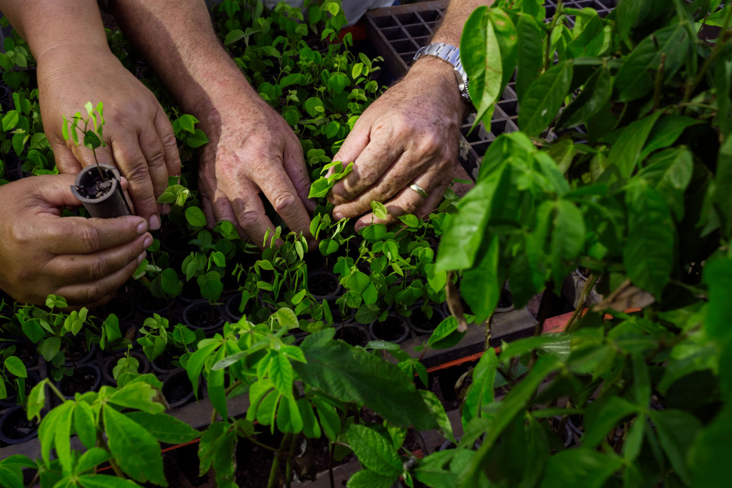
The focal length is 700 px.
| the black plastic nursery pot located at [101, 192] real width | 3.6 cm |
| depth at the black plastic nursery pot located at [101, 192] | 53.5 cm |
